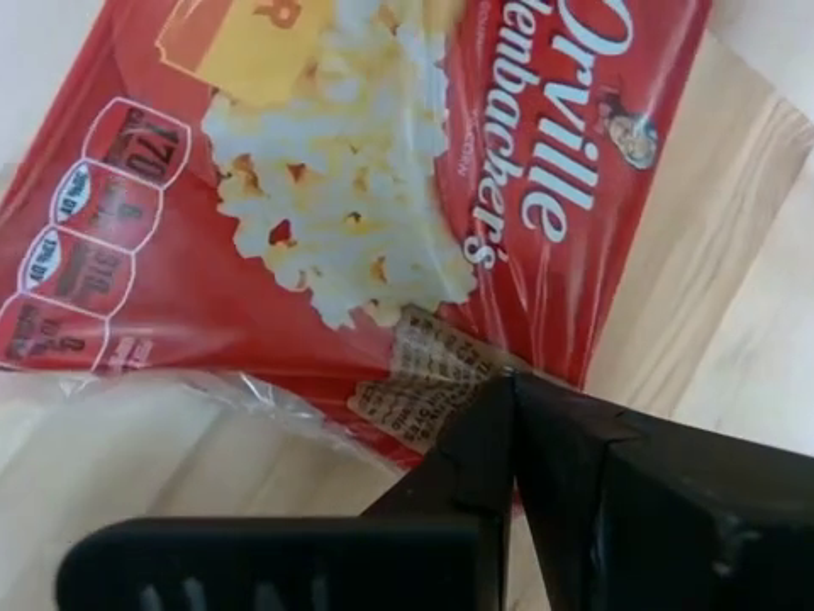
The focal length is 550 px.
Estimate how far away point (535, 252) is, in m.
0.11
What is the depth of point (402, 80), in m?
0.10
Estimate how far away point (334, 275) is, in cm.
10.8
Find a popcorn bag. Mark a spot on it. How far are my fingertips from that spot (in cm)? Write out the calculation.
Where the fingertips would meet: at (506, 406), depth ~ 11.0 cm
Popcorn bag: at (321, 209), depth ~ 10.5 cm
Forward = object depth - fingertip depth = 10.5 - 11.0 = -0.5 cm
Right of the fingertips ~ -3.6 cm
Down from the fingertips ~ -3.8 cm
Straight-line distance = sqrt(forward**2 + right**2 + down**2) = sqrt((-0.5)**2 + (-3.6)**2 + (-3.8)**2) = 5.3 cm
